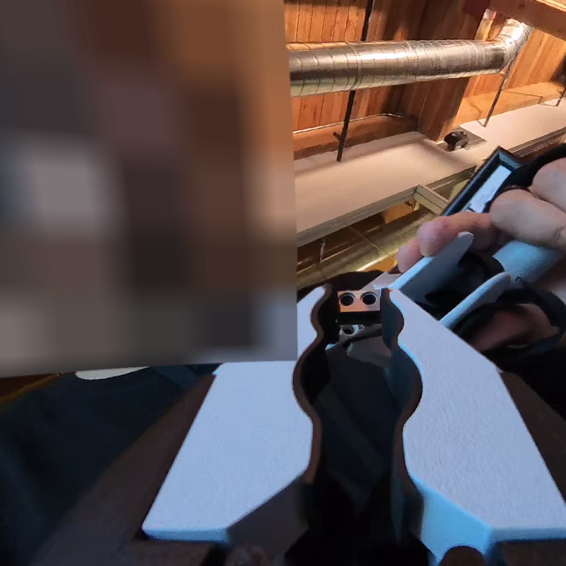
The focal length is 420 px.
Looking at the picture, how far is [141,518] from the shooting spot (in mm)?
66

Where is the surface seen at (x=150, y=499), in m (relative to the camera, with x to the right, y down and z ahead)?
(-0.021, 0.036, 0.069)

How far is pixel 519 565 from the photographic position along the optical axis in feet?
0.160

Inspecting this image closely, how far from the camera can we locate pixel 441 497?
6.0 centimetres

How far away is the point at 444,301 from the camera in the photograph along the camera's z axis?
20.7cm

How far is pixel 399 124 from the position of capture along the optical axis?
4231 mm

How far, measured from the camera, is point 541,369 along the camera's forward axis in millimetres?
291

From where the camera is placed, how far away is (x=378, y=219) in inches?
160.11

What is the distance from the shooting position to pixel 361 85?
2.707 meters

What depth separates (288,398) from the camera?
87 millimetres

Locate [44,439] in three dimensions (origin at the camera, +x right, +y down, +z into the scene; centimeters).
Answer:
(-17.1, 12.1, 33.7)

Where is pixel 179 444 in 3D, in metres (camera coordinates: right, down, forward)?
(-0.018, 0.031, 0.079)
